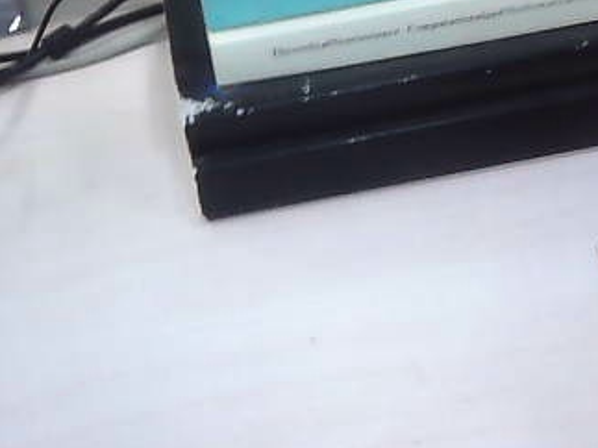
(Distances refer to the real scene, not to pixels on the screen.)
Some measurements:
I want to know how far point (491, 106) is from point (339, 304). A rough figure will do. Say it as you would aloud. Five inches.
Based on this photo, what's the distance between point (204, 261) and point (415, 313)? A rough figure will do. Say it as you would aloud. Four inches.
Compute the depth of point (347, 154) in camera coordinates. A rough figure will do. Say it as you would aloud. Fifteen inches.
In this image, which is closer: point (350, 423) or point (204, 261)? Point (350, 423).
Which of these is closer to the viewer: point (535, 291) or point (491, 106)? Point (535, 291).
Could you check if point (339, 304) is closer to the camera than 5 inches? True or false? False.
